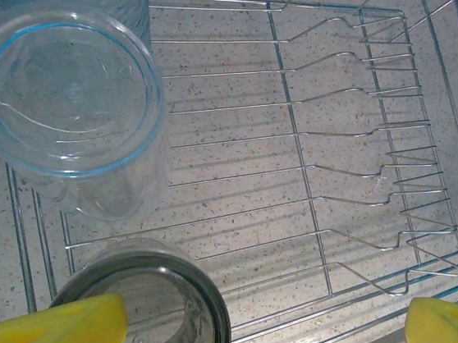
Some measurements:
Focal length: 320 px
how far left-right is the dish rack located at <355, 238> relative to the hand
Round it.
Right by 9 centimeters.

After going 11 centimeters forward, am I still short of the dish rack located at <355, 238>?
Yes.

